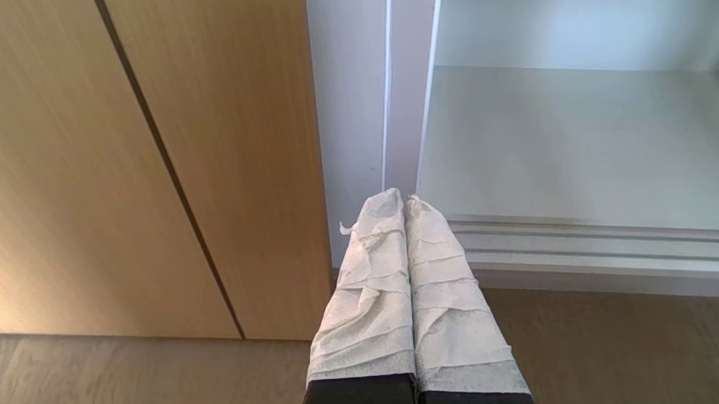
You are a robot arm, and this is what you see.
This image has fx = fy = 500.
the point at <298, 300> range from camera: 0.725 m.
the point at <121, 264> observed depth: 0.658 m.
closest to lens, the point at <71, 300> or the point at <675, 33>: The point at <71, 300>.
